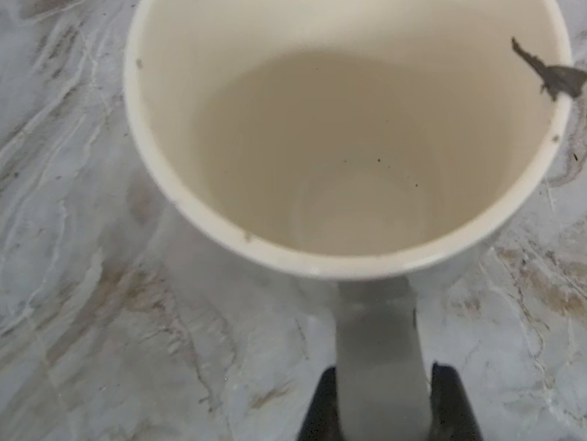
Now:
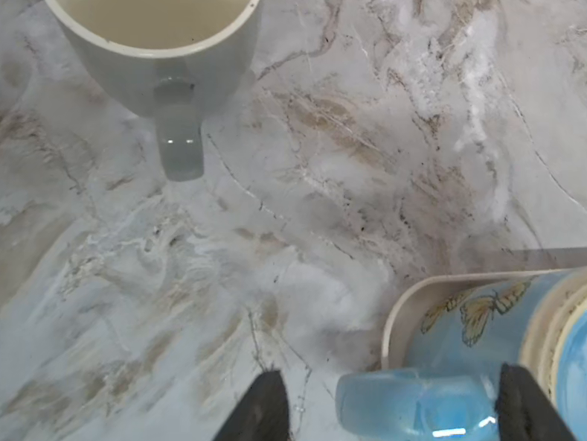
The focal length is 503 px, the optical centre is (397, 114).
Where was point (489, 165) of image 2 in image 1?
out of view
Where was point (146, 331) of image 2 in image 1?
out of view
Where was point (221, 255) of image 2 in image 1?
out of view
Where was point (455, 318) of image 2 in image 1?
out of view
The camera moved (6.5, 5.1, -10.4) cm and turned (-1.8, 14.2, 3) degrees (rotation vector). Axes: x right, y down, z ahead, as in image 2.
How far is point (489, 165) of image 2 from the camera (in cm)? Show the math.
Same point in image 1: out of view, so can't triangulate
Depth: about 32.0 cm
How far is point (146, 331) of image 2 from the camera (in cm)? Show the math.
Same point in image 1: out of view, so can't triangulate
Depth: about 23.5 cm
